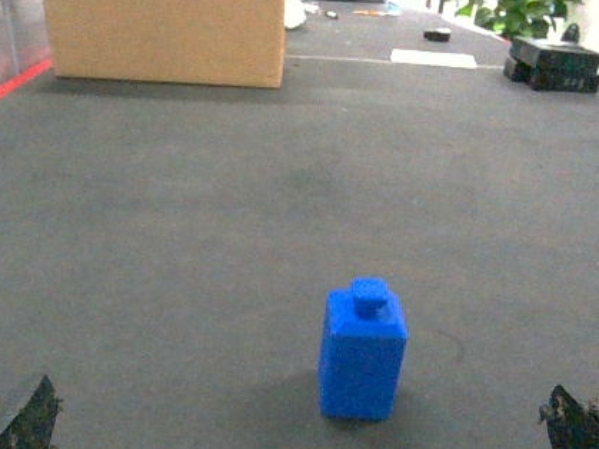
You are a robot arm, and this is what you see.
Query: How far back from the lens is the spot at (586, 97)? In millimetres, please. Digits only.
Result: 1282
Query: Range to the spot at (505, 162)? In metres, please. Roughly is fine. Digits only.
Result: 0.87
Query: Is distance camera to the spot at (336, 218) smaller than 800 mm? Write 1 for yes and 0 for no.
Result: 1
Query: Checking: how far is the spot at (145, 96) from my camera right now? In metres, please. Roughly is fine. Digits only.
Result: 1.08
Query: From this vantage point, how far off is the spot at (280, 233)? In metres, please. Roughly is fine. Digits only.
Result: 0.61
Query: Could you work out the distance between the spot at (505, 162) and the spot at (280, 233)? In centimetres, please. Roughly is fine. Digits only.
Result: 42
